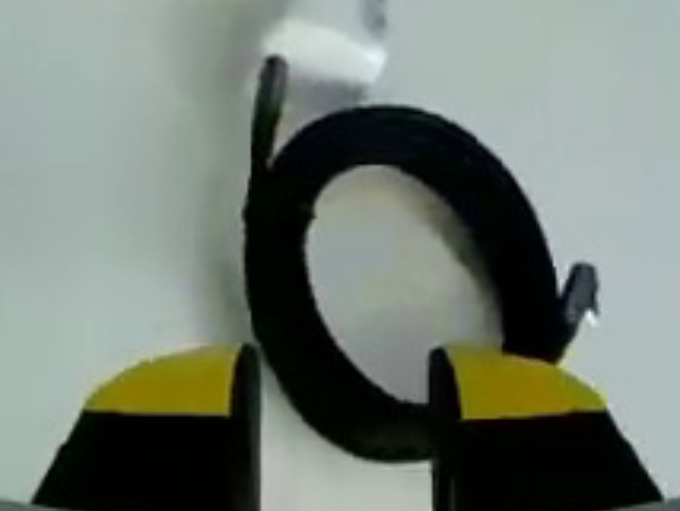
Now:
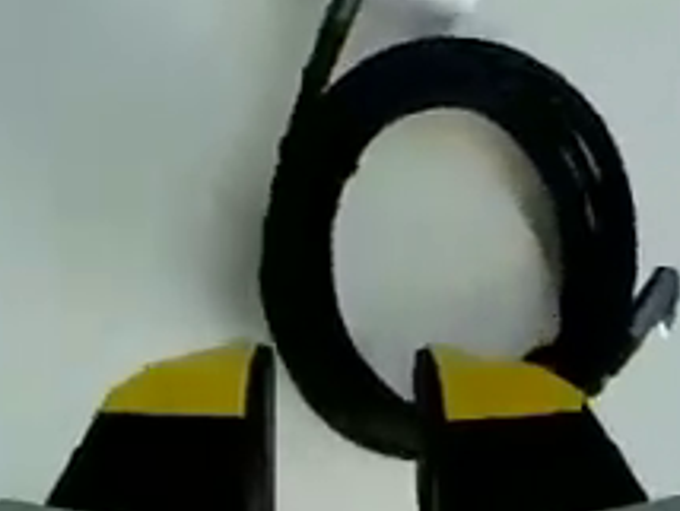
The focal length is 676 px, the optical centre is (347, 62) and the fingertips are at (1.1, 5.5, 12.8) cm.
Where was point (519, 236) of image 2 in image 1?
[449, 266]
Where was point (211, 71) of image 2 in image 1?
[144, 161]
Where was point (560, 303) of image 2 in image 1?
[499, 312]
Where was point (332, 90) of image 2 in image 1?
[275, 163]
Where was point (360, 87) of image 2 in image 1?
[298, 157]
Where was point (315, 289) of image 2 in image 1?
[302, 315]
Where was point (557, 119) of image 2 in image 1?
[465, 163]
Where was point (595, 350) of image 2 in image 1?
[541, 342]
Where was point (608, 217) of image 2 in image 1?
[524, 232]
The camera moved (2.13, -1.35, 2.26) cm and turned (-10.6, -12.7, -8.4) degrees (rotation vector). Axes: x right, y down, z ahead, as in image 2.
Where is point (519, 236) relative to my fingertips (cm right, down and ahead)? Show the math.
Same point in image 1: (449, 266)
Lens distortion: small
With the camera's turn undone = (449, 266) rotated by (10.6, 12.7, 8.4) degrees = (579, 166)
Shift in y = 166 - 236 = -70 px
Pixels from centre = 166 - 62 = 104 px
Depth = (focal length · move down - pixels from centre · move ahead) / shift = (676 · (-1.35) - 104 · 2.26) / (-70) = (-912.6 - 235.04) / (-70) = -1147.64 / (-70) = 16.4 cm
Right of the camera ≈ 4.4 cm
Down from the camera ≈ 4.4 cm
Offset = (right, down, depth) - fingertips = (4.4, 4.4, 16.4) - (1.1, 5.5, 12.8) = (3.3, -1.1, 3.6) cm
Is that point where the fingertips would close? no
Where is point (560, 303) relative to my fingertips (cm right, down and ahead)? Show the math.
Same point in image 1: (499, 312)
Lens distortion: large, but it mostly cancels out here
With the camera's turn undone = (499, 312) rotated by (10.6, 12.7, 8.4) degrees = (623, 220)
Shift in y = 220 - 303 = -83 px
Pixels from centre = 220 - 62 = 158 px
Depth = (focal length · move down - pixels from centre · move ahead) / shift = (676 · (-1.35) - 158 · 2.26) / (-83) = (-912.6 - 357.08) / (-83) = -1269.68 / (-83) = 15.3 cm
Right of the camera ≈ 5.2 cm
Down from the camera ≈ 5.9 cm
Offset = (right, down, depth) - fingertips = (5.2, 5.9, 15.3) - (1.1, 5.5, 12.8) = (4.1, 0.4, 2.5) cm
Is that point where the fingertips would close? no
